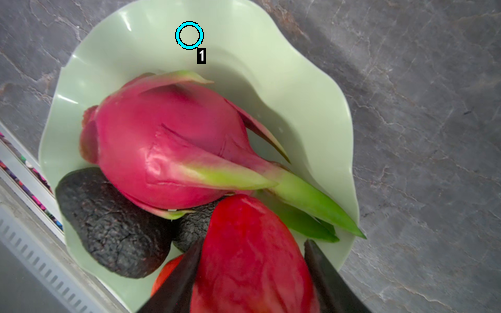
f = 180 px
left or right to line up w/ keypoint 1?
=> Left
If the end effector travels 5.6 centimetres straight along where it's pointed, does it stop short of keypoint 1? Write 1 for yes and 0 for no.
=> 1
